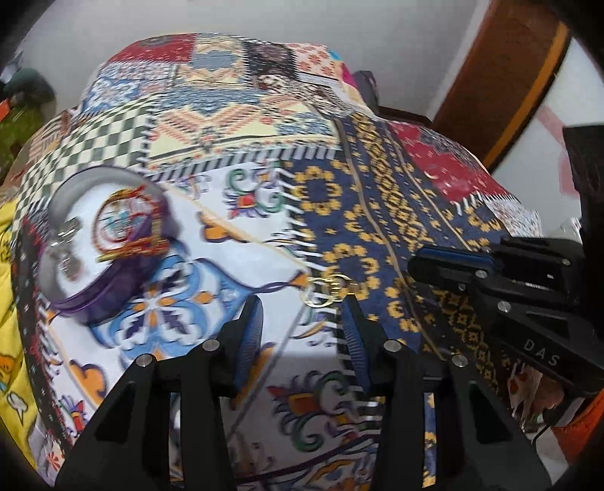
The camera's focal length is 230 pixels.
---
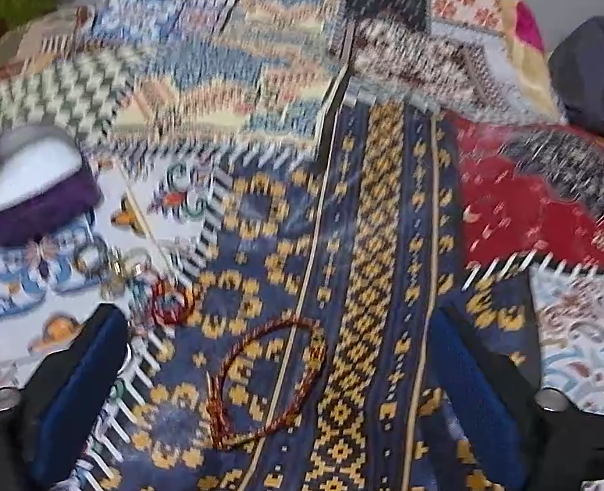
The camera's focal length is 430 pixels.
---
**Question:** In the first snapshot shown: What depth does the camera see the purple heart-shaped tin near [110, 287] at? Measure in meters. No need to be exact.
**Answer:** 0.09

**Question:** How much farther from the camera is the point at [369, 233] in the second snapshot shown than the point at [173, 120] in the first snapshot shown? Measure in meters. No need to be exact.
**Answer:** 0.09

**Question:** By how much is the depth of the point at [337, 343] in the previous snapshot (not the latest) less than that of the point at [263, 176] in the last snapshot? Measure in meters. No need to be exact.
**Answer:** 0.15

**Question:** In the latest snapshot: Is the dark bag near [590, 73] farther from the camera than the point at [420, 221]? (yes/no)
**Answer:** Yes

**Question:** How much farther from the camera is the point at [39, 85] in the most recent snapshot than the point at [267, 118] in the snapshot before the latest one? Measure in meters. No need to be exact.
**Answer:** 0.15

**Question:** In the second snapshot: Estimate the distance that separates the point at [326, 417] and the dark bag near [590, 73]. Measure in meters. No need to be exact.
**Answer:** 1.44

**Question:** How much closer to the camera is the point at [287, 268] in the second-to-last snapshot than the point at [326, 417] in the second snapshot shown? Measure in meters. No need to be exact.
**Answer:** 0.04

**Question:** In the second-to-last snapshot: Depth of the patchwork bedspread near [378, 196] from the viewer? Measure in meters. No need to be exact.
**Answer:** 0.20

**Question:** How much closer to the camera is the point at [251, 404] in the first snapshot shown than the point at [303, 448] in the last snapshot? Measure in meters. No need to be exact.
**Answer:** 0.08

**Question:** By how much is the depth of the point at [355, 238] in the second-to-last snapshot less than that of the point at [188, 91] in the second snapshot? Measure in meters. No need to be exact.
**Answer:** 0.14

